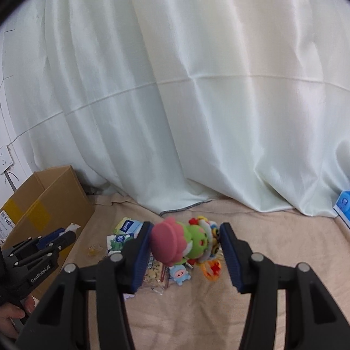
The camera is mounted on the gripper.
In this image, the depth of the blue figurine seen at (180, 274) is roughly 23.2 centimetres.
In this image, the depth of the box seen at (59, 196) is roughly 33.1 centimetres.
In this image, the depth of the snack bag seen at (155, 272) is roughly 23.4 centimetres.
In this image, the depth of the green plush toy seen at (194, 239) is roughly 9.9 centimetres.
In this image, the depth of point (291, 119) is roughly 22.4 centimetres.
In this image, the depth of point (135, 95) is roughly 31.4 centimetres.
